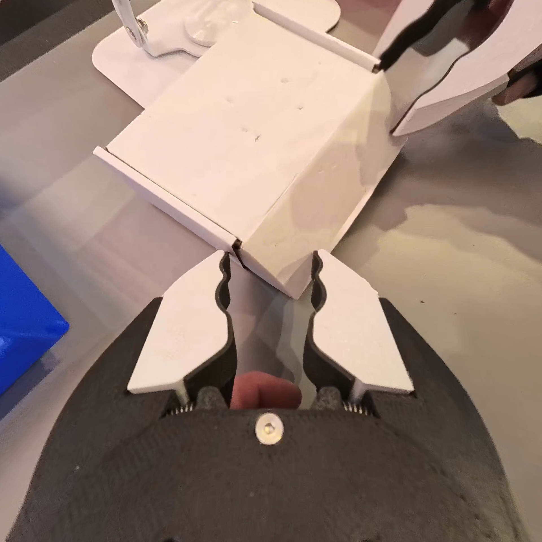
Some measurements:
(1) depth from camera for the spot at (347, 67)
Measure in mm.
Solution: The camera is 144 millimetres from the spot at (347, 67).
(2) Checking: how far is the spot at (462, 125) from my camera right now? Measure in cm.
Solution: Around 19.7 centimetres.
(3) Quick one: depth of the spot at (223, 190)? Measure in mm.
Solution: The spot at (223, 190) sits about 124 millimetres away.
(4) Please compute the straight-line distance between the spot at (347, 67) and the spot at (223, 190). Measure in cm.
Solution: Just about 11.5 centimetres.
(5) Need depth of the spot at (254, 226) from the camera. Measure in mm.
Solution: That's 119 millimetres.
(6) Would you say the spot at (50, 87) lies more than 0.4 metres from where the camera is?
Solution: no
